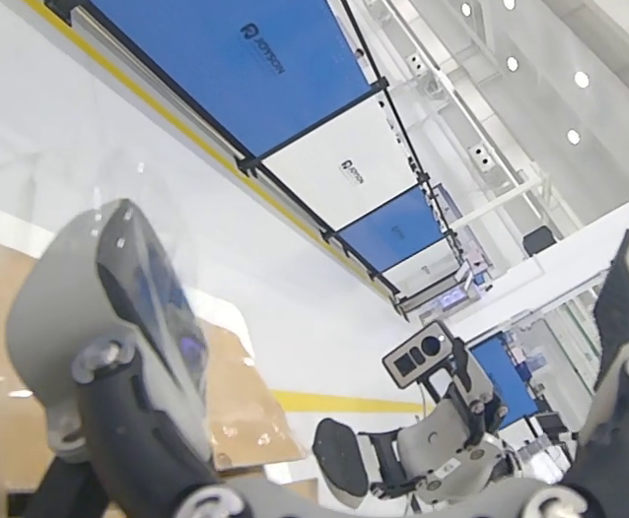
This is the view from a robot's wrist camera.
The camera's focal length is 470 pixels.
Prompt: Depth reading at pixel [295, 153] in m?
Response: 3.33 metres

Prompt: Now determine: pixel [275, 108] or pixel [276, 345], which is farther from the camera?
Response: pixel [275, 108]

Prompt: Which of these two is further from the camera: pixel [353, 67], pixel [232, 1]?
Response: pixel [353, 67]

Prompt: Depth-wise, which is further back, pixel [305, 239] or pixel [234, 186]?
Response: pixel [305, 239]

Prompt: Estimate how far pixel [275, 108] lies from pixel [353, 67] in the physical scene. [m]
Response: 0.55 metres

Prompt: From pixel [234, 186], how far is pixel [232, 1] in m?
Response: 1.11 metres

